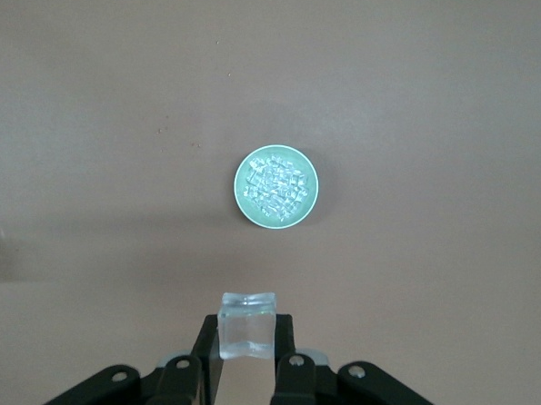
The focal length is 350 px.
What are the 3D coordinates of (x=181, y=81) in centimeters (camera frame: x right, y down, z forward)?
(-14.9, -20.3, 59.0)

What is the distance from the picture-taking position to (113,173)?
60.9 centimetres

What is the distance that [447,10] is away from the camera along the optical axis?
1.889 feet

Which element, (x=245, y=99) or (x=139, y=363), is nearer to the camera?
(x=245, y=99)

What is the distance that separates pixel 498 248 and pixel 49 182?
31.77 inches

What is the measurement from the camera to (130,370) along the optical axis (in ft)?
0.365

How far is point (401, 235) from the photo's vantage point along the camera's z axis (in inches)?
24.58

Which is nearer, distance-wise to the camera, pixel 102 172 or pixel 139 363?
pixel 102 172

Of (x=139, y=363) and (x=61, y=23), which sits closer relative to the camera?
(x=61, y=23)

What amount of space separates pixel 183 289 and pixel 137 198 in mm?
182

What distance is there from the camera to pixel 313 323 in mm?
646

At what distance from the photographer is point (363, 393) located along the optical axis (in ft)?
0.323

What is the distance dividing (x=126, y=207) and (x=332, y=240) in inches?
14.45

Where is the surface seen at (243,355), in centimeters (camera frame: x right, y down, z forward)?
(-1.1, 6.3, 14.2)

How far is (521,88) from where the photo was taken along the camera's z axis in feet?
1.942

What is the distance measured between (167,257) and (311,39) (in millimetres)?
449

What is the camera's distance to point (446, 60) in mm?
586

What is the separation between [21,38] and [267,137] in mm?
439

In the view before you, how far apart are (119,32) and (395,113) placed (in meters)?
0.481

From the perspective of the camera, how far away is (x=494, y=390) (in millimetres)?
665

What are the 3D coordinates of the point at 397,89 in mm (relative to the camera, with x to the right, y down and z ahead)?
(215, -191, 592)
